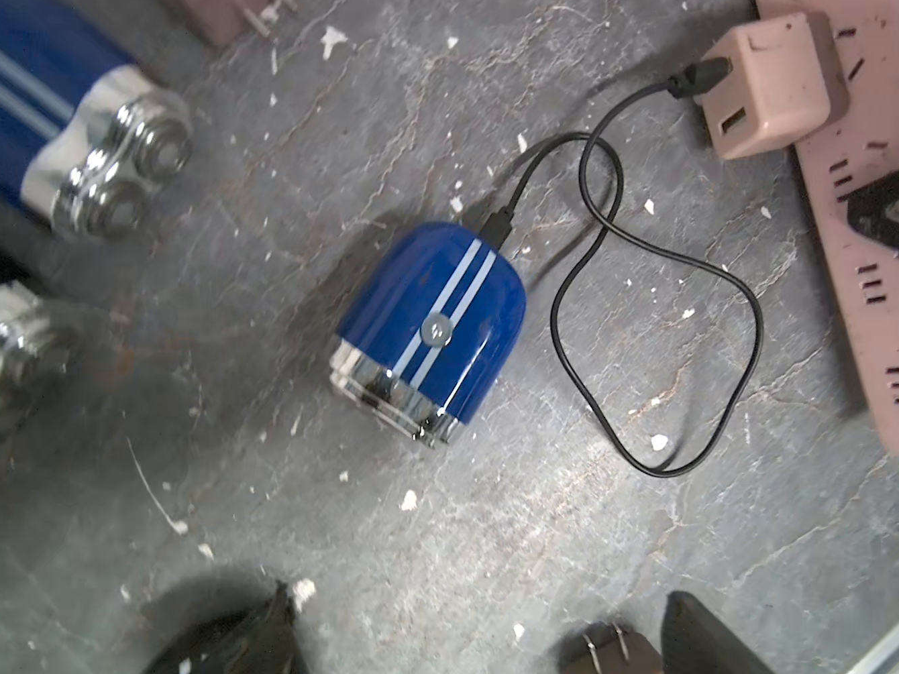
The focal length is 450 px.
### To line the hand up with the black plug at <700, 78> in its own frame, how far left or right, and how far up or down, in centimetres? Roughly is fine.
8 right, then 10 up

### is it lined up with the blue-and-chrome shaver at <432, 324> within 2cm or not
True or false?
false

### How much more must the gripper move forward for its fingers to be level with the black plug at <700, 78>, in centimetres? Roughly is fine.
14

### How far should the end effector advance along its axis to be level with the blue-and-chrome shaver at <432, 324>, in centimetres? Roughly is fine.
8

